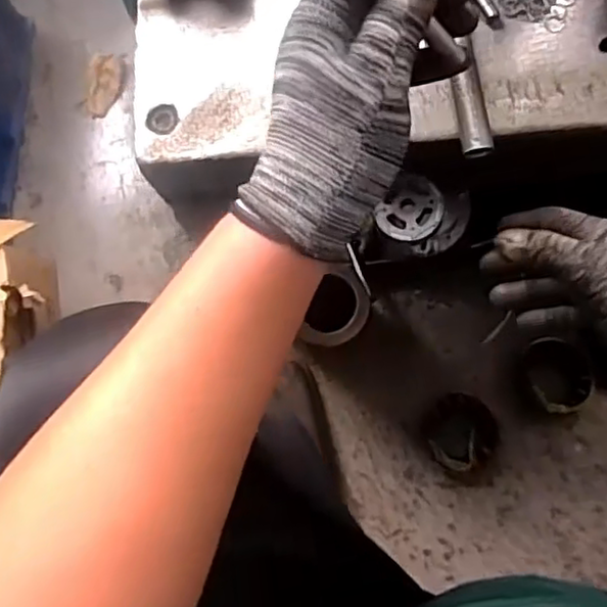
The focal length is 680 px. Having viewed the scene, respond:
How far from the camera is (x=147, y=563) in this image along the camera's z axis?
0.31m

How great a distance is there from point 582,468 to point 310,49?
713mm

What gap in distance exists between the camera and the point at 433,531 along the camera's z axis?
0.84 metres

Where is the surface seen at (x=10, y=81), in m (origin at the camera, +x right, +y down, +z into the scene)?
(-0.388, -0.302, 0.884)

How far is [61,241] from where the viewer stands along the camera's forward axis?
2.929 feet

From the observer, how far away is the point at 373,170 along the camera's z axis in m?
0.28

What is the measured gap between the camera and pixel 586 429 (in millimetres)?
839

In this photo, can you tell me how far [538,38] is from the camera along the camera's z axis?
449 mm

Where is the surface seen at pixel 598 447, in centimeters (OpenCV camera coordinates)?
(35.0, 15.6, 83.8)

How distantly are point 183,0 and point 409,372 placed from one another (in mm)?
540

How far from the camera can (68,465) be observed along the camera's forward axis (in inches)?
12.10

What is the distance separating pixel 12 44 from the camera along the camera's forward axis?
88.4 centimetres

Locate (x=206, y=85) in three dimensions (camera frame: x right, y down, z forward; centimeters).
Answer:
(-6.8, -15.6, 45.9)

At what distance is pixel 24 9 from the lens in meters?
0.95

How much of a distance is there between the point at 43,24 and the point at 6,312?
508 mm

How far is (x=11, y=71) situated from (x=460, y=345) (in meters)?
0.69

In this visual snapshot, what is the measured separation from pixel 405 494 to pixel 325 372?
16.2 centimetres

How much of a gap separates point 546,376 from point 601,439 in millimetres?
101
